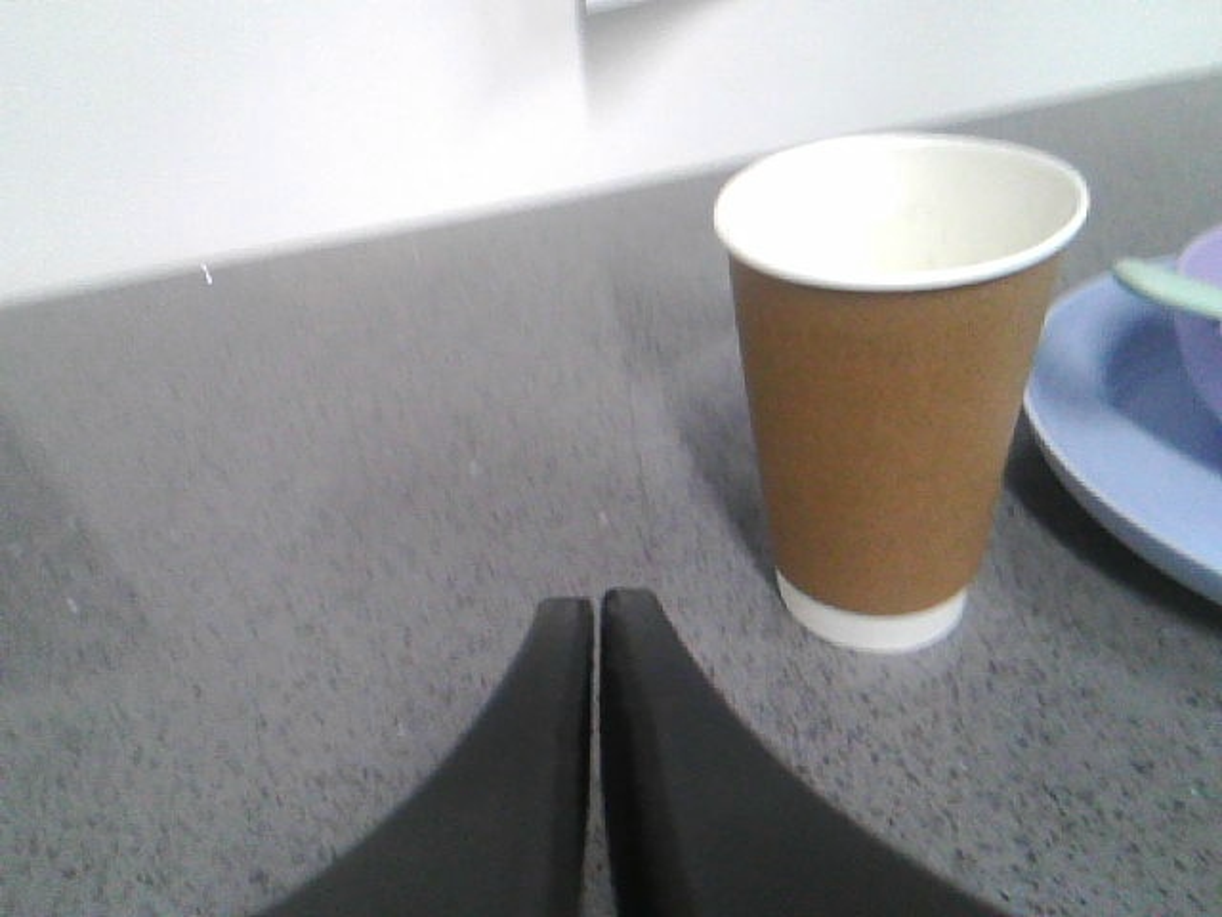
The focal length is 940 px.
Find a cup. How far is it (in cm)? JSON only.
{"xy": [892, 392], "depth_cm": 22.2}
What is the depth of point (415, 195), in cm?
62.4
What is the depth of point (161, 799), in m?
0.272
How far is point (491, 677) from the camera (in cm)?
29.9
